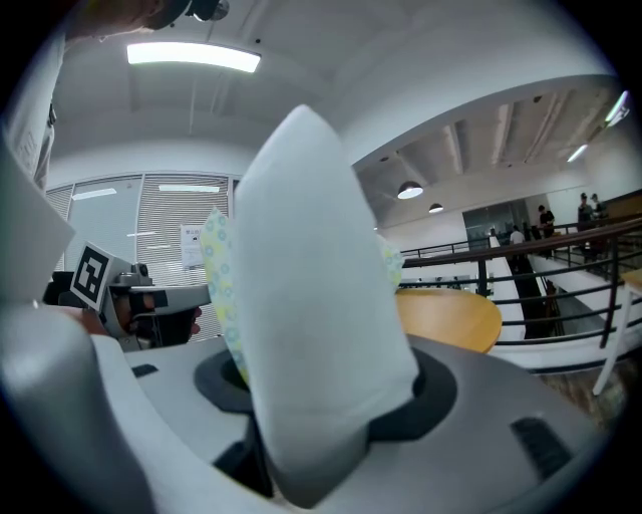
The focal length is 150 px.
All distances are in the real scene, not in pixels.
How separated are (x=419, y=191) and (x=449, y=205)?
2913 mm

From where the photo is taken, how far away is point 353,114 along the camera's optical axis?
50.59 inches

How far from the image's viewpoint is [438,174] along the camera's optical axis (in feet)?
12.103

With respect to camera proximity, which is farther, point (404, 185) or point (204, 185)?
point (404, 185)

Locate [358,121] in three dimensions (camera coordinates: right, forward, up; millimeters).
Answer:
(395, 1263, 1390)

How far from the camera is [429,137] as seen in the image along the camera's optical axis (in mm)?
2328

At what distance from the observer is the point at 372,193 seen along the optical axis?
4722 mm

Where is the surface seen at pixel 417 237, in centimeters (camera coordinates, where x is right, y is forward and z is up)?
(341.2, 479.0, 60.5)

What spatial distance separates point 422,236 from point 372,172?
287.2cm

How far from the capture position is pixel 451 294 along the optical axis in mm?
707

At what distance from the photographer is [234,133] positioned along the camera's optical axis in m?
1.570

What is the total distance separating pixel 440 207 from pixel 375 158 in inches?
160.07

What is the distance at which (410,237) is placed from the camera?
196.21 inches

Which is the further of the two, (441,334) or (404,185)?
(404,185)

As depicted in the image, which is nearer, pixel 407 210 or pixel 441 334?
pixel 441 334

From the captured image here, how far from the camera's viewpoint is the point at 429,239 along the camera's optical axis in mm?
4496

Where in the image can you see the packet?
(311,301)

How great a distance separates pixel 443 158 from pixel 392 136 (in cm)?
361.4
